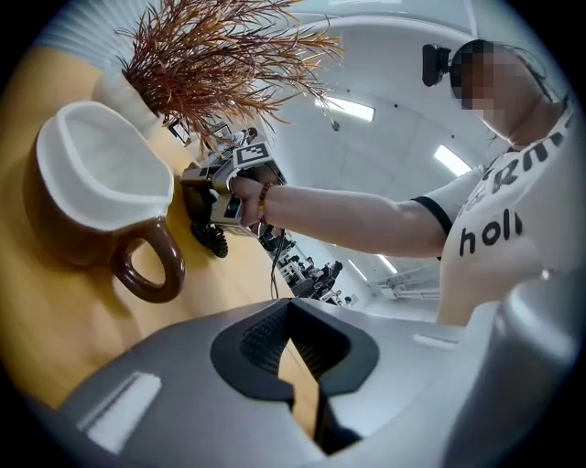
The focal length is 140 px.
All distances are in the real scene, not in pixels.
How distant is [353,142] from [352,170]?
904 millimetres

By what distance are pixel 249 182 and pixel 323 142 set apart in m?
4.598

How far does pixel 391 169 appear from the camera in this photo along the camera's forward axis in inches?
103.43

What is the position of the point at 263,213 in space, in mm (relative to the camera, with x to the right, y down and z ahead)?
(-45, -31, 213)

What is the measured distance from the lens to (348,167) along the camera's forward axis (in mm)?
3797

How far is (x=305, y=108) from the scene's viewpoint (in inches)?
121.25

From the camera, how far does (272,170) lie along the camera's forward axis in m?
0.207

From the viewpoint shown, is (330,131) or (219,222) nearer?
(219,222)

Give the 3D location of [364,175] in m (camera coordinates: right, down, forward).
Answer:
(2.042, -1.641, 3.458)

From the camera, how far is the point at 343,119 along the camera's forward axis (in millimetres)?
2697

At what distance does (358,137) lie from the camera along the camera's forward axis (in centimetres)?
278.1

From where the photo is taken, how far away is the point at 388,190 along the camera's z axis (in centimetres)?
307.9

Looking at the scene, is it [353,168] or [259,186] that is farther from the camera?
[353,168]

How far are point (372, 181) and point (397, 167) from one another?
3.075 ft

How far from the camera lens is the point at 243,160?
191mm

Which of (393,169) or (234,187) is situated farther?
(393,169)

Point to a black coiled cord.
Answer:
(209, 240)

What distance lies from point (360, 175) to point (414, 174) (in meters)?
1.604
